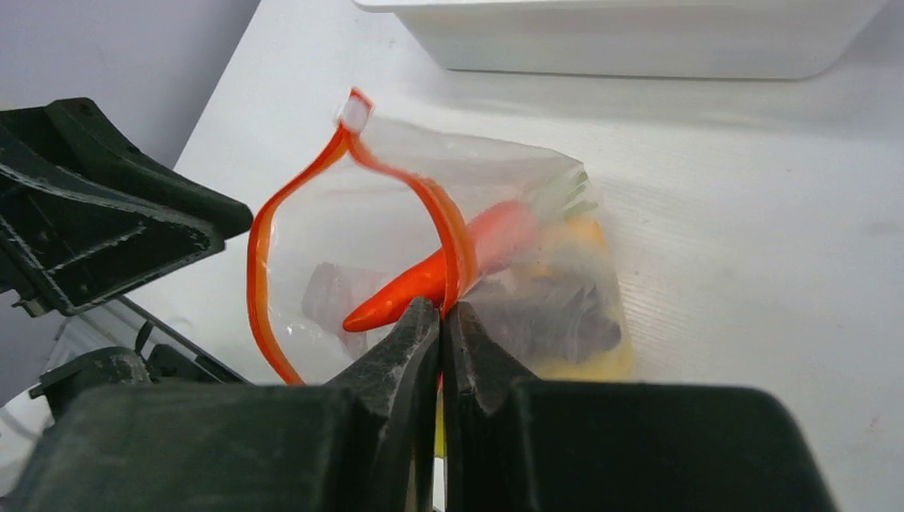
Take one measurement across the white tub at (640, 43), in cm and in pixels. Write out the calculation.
Actual span ~ 35.4 cm
Opposite edges: (417, 40), (853, 40)
Span in the image = 853 - 417 = 436 px
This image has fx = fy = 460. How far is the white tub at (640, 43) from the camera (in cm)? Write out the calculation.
Depth = focal length * actual span / span in the image = 460 * 35.4 / 436 = 37.3 cm
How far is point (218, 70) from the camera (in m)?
0.69
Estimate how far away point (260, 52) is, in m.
0.66
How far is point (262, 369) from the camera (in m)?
0.51
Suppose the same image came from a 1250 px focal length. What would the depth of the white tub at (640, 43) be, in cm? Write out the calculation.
Depth = focal length * actual span / span in the image = 1250 * 35.4 / 436 = 101.5 cm
